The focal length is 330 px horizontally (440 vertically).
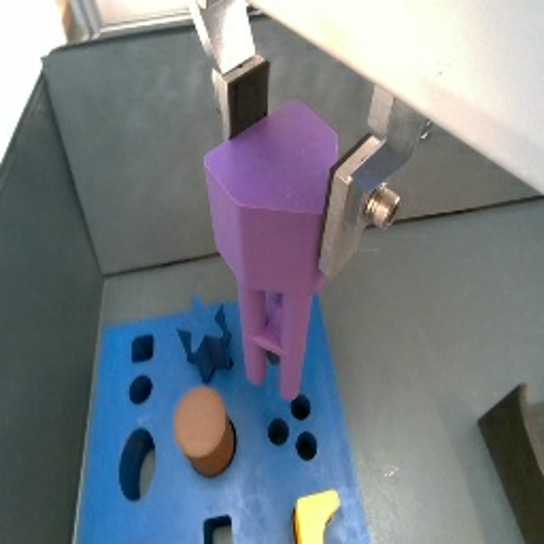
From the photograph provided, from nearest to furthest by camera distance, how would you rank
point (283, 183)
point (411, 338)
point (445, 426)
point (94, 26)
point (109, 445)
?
point (283, 183) → point (109, 445) → point (445, 426) → point (411, 338) → point (94, 26)

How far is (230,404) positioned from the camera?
0.311 m

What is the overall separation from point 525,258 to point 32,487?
22.93 inches

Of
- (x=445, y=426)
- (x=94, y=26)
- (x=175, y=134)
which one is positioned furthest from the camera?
(x=94, y=26)

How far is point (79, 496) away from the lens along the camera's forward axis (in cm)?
33.2

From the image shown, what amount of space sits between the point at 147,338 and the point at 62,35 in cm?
60.3

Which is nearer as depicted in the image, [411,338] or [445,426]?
[445,426]

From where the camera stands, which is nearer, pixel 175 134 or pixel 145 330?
pixel 145 330

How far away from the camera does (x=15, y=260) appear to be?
1.042 feet

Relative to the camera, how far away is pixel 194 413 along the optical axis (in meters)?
0.257

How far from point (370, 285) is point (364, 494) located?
18.4 cm

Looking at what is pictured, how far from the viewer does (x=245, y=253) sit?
158mm

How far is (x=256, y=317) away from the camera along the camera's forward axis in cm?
20.1

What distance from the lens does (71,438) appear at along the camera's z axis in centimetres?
33.9

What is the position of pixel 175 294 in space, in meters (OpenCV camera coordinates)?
(-0.116, 0.019, 0.428)

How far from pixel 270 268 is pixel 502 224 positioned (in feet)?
1.450

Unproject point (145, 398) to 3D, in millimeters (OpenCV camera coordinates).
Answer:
(-126, 98, 348)

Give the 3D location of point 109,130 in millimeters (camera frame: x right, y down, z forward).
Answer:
(-193, -134, 409)

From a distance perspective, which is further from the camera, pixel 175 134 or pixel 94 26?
pixel 94 26

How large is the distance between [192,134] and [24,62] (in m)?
0.221

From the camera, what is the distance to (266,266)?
161 mm

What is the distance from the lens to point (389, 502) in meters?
0.313

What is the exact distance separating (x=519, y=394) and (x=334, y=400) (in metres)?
0.156
